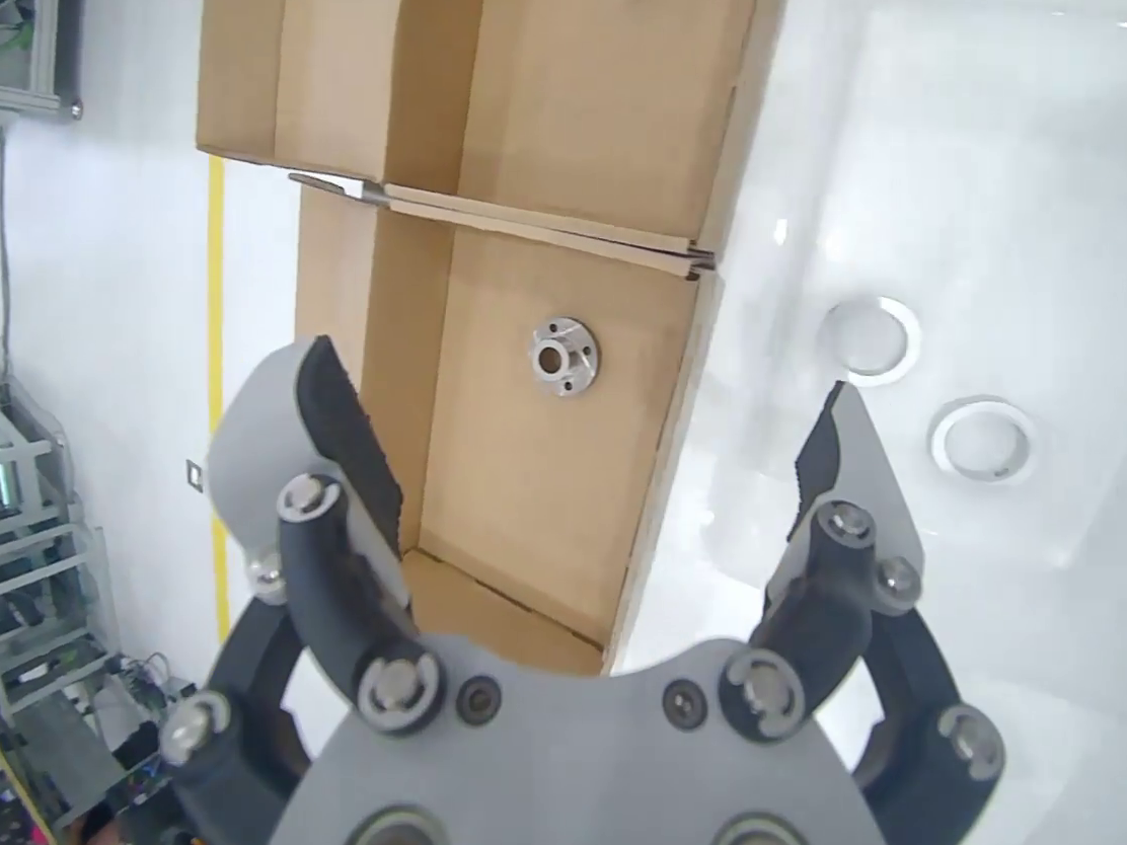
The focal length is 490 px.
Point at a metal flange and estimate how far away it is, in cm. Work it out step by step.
Location: (562, 359)
Opposite edges: (565, 316), (565, 396)
Apparent span = 396 − 316 = 80 px
True span ≈ 5.7 cm
Depth = focal length × true span ÷ apparent span = 490 × 5.7 ÷ 80 = 34.9 cm
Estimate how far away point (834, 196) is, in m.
0.264
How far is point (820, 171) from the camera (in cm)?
26.5
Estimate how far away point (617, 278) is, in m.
0.323
